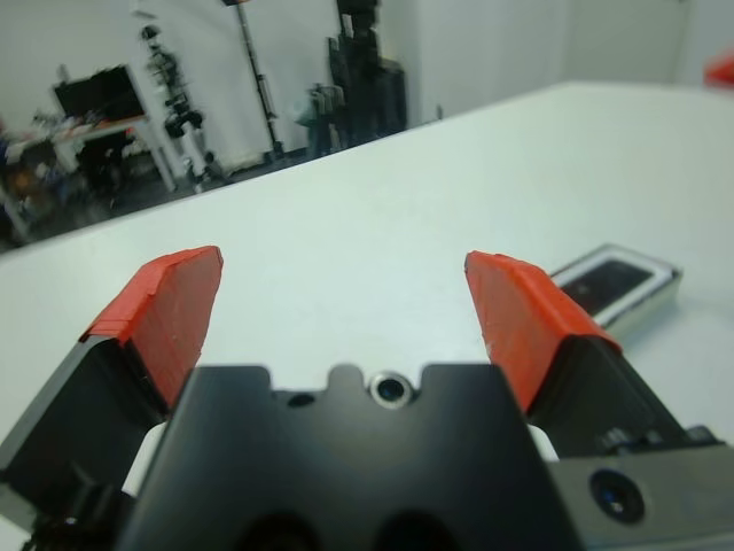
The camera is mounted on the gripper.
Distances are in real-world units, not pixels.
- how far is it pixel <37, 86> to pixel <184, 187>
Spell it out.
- one hundred thirty-three centimetres
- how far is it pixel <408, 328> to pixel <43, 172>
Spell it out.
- three hundred twenty-seven centimetres
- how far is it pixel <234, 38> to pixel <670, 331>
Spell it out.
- three hundred two centimetres
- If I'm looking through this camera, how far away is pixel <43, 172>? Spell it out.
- two hundred forty-six centimetres
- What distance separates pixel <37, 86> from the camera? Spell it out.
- two hundred fifty-five centimetres
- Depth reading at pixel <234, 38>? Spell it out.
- two hundred forty-two centimetres
